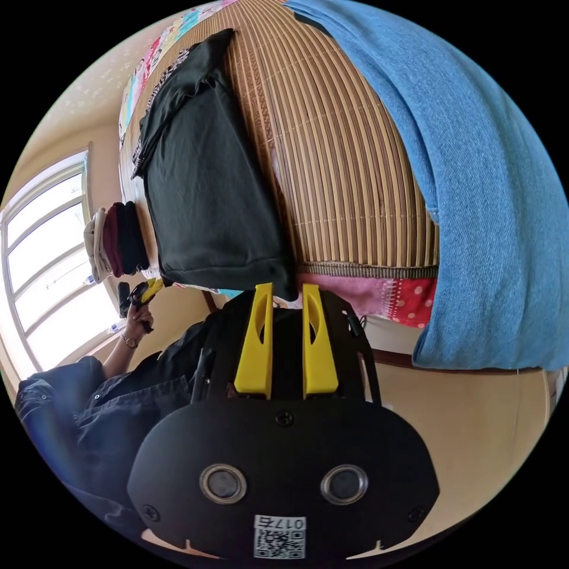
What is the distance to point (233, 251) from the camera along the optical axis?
0.748ft

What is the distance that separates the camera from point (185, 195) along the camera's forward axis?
25.8cm

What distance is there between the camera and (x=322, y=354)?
0.235ft

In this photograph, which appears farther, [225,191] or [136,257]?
[136,257]

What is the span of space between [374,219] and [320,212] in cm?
5.2

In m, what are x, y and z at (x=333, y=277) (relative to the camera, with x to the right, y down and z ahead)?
(0.054, -0.014, 0.171)

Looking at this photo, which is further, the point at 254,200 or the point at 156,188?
the point at 156,188

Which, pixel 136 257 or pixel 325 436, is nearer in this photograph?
pixel 325 436

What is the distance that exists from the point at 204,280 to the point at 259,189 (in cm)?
22.3

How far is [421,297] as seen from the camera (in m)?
0.130

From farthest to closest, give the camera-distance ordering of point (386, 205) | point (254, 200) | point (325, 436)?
point (254, 200)
point (386, 205)
point (325, 436)

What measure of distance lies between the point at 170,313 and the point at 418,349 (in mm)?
2080

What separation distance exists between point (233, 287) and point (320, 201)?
184 millimetres

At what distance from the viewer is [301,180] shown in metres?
0.145

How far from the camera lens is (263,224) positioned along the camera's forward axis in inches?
7.15

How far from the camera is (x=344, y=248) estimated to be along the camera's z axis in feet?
0.490

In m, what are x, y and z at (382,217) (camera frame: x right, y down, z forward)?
(0.086, -0.063, 0.120)

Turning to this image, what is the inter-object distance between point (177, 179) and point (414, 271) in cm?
41.6

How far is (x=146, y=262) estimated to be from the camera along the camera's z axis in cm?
68.8

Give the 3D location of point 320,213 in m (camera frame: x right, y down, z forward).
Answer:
(0.037, -0.074, 0.148)

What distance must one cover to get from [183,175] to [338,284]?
33.7 cm

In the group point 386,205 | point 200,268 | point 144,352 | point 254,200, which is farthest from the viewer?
point 144,352

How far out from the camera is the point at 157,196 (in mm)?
328
